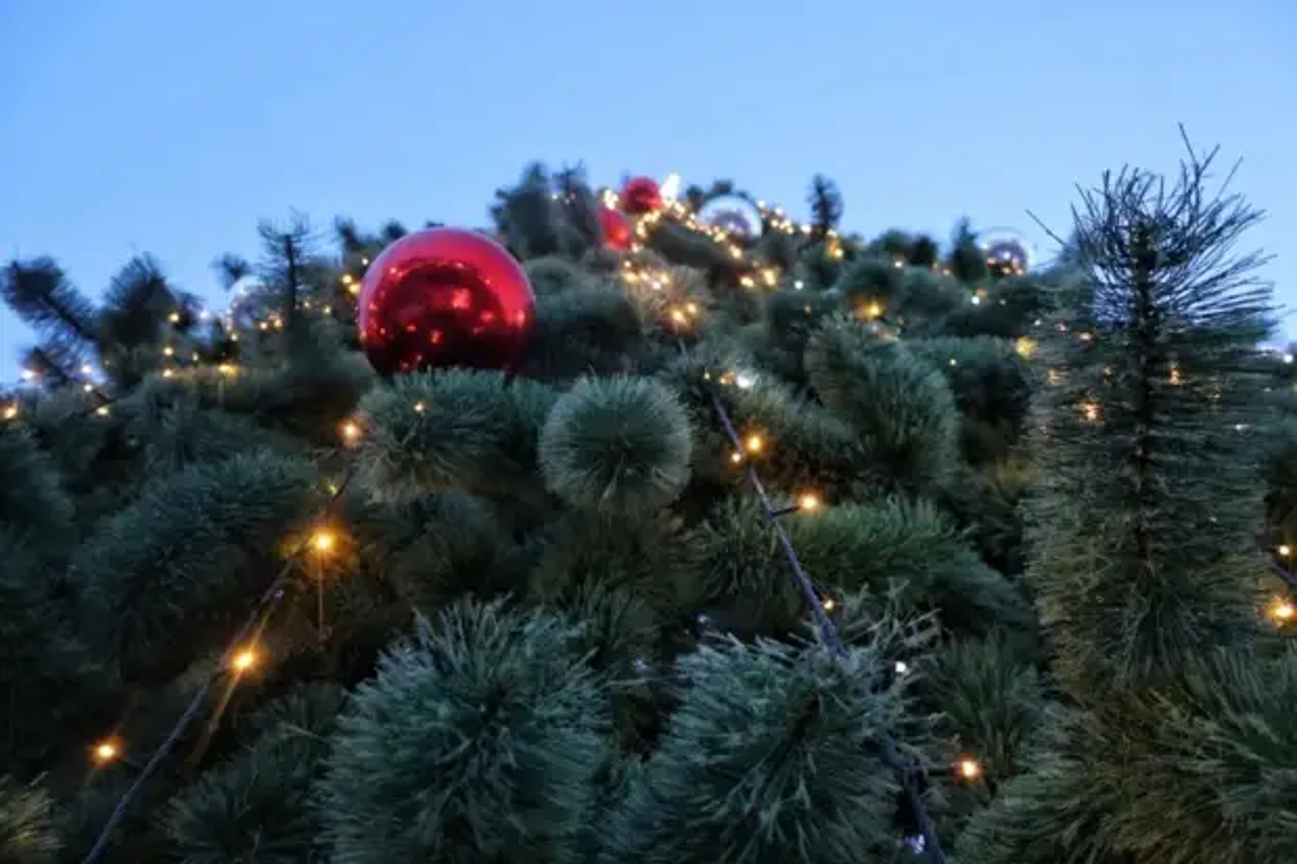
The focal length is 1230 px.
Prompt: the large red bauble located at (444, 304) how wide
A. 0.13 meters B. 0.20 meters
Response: B

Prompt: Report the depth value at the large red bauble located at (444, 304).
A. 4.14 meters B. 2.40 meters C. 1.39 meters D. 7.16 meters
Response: C

